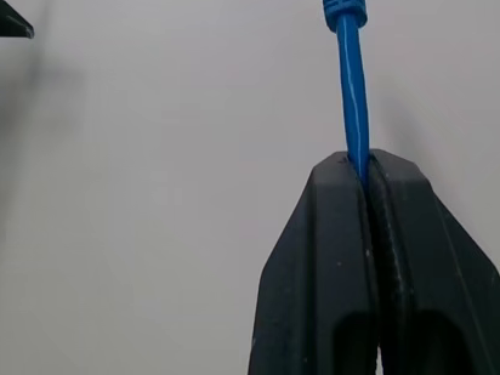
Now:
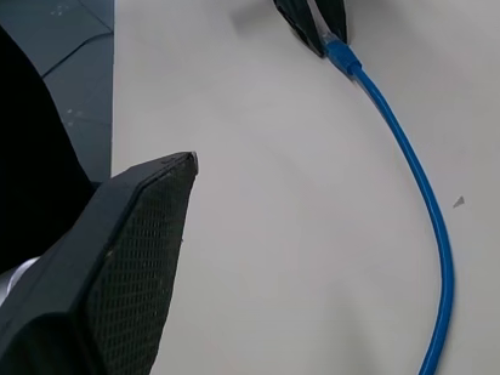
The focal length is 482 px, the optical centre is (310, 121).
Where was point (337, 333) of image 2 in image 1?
out of view
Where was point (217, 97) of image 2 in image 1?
[64, 162]
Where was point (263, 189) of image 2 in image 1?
[74, 307]
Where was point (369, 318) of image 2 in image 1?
out of view
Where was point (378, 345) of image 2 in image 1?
out of view
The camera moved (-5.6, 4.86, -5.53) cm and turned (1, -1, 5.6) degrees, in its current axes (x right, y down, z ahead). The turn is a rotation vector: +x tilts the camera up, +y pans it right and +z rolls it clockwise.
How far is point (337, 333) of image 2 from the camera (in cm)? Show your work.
In image 1: out of view, so can't triangulate
Estimated depth ≈ 18.6 cm
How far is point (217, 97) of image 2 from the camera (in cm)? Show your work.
In image 1: (64, 162)
Lens distortion: small
Corrected for the turn = (64, 162) rotated by (-1, 1, -5.6) degrees = (80, 193)
Shift in x = 80 - 217 = -137 px
Pixels from centre = 80 - 310 = -230 px
Depth = (focal length · move right - pixels from centre · move ahead) / shift = (482 · (-5.6) - (-230) · (-5.53)) / (-137) = (-2699.2 - 1271.9) / (-137) = -3971.1 / (-137) = 29.0 cm
